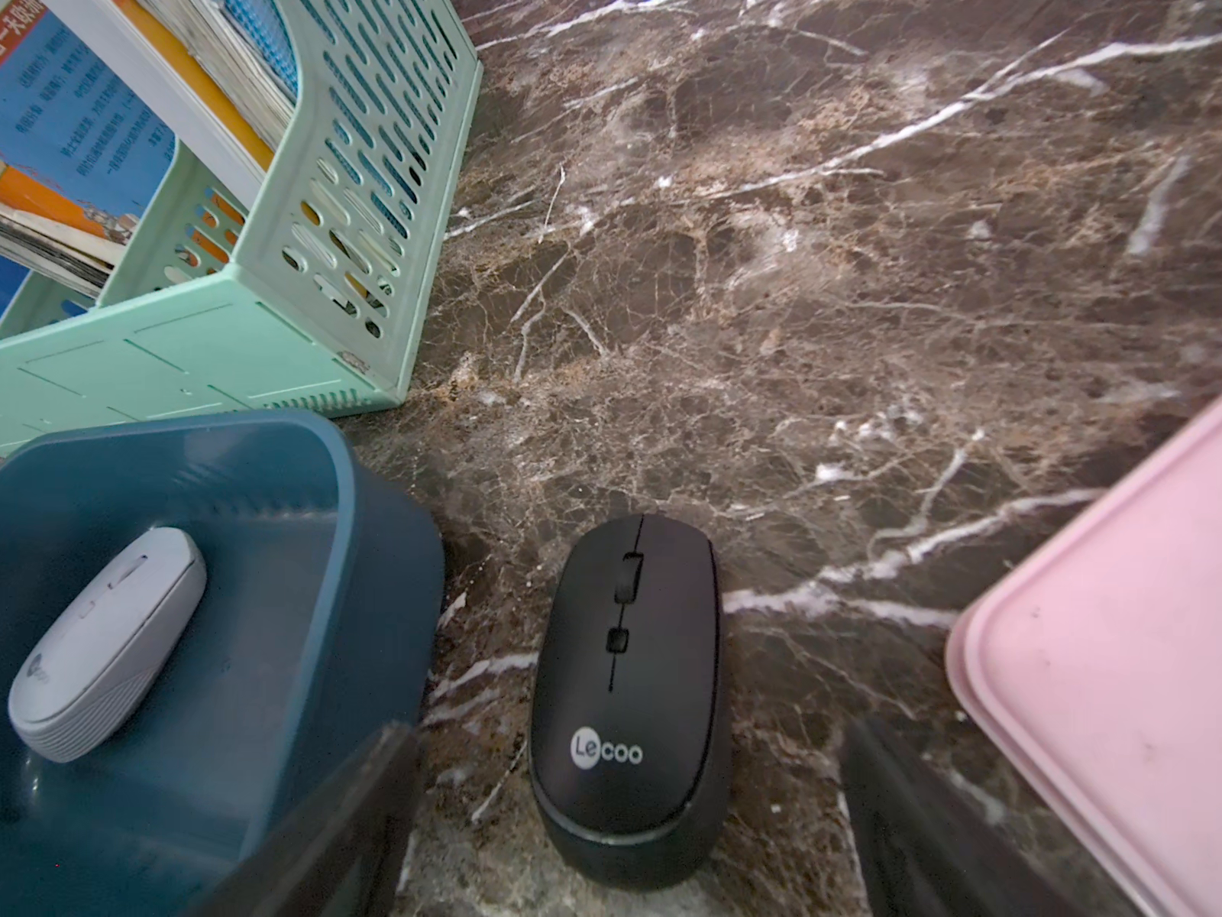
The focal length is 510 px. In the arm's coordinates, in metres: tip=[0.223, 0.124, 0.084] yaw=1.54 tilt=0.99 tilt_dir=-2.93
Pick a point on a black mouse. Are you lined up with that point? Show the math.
Black mouse: pixel (630, 698)
Spot straight below the gripper: (687, 753)
Gap right in the image ≈ -0.014 m
Gap up in the image ≈ 0.013 m
Image right, in the arm's axes = (cos(yaw), sin(yaw)) = (cos(1.54), sin(1.54)) = (0.031, 1.000)
Image up, in the arm's axes = (-sin(yaw), cos(yaw)) = (-1.000, 0.031)
Move = gap right × image right + gap up × image up = -0.014 × (0.031, 1.000) + 0.013 × (-1.000, 0.031) = (-0.013, -0.014) m
New position = tip + move = (0.223, 0.124) + (-0.013, -0.014) = (0.210, 0.110) m
Length of the move = √((-0.013)² + (-0.014)²) = 0.019 m
Lined up (within 0.02 m)? 0.019 < 0.02, so yes
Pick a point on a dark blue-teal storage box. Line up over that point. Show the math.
Dark blue-teal storage box: pixel (340, 476)
Spot straight below the gripper: (687, 753)
Gap right in the image ≈ -0.096 m
Gap up in the image ≈ 0.069 m
Image right, in the arm's axes = (cos(yaw), sin(yaw)) = (cos(1.54), sin(1.54)) = (0.031, 1.000)
Image up, in the arm's axes = (-sin(yaw), cos(yaw)) = (-1.000, 0.031)
Move = gap right × image right + gap up × image up = -0.096 × (0.031, 1.000) + 0.069 × (-1.000, 0.031) = (-0.072, -0.094) m
New position = tip + move = (0.223, 0.124) + (-0.072, -0.094) = (0.151, 0.030) m
Length of the move = √((-0.072)² + (-0.094)²) = 0.118 m
Lined up before moving (within 0.02 m)? 0.118 ≥ 0.02, so no
